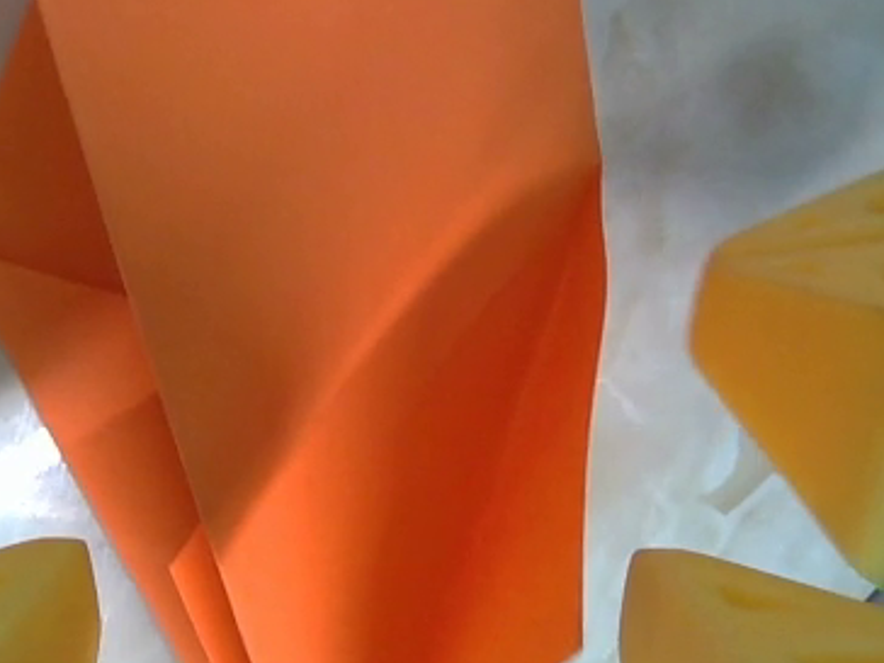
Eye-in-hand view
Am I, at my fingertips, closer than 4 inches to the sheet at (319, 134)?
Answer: Yes.
